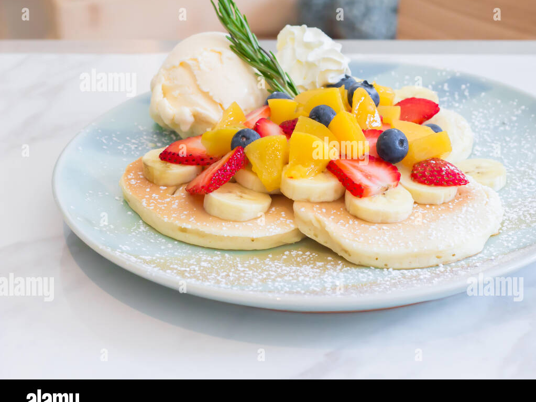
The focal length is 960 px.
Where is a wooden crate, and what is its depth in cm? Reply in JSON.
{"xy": [166, 4], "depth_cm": 105.6}
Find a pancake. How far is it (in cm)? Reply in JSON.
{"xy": [408, 235], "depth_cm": 42.2}
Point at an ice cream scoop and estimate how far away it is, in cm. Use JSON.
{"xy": [202, 85], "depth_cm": 52.1}
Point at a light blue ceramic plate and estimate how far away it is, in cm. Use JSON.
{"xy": [310, 267], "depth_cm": 41.5}
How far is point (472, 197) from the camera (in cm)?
44.9
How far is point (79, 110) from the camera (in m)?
0.588
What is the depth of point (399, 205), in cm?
43.2
